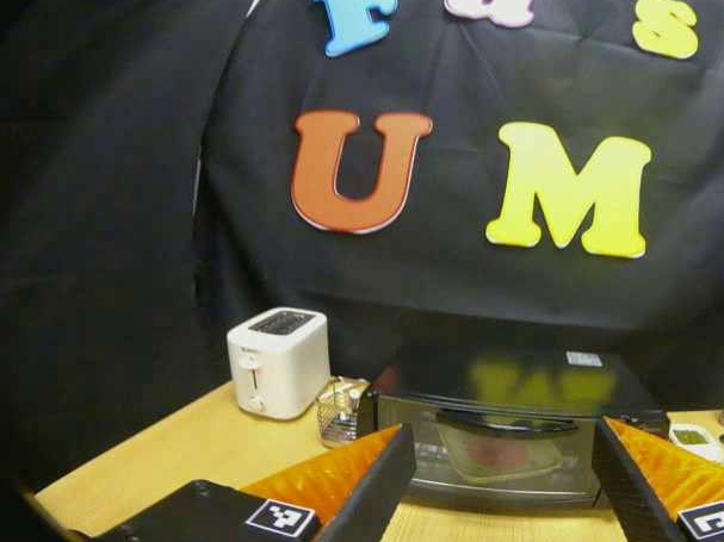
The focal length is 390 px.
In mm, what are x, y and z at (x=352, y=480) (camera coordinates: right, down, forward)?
(-10, 73, 104)

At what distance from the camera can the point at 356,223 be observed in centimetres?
80.1

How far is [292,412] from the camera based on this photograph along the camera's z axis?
57.1cm

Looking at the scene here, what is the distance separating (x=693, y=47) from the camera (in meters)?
0.504

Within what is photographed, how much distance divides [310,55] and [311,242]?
0.514 metres

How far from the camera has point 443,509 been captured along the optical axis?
0.376m

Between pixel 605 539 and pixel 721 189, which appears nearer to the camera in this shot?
pixel 605 539

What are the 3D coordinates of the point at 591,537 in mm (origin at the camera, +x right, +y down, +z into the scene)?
(216, 361, 278)

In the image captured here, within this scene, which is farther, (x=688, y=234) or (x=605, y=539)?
(x=688, y=234)

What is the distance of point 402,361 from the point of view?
446mm

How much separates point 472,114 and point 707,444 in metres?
0.878

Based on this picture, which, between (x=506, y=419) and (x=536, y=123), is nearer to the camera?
(x=506, y=419)

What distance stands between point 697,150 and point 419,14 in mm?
757

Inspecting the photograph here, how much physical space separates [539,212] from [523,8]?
58.3cm

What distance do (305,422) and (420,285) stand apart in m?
0.383

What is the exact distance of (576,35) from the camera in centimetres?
61.9

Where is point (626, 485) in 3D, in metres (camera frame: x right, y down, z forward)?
(0.070, 0.077, 0.077)

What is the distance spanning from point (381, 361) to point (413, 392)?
1.521 feet

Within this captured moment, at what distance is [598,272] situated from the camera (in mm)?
663

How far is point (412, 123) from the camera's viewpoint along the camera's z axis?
0.753 metres

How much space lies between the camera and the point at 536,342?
71.2 cm
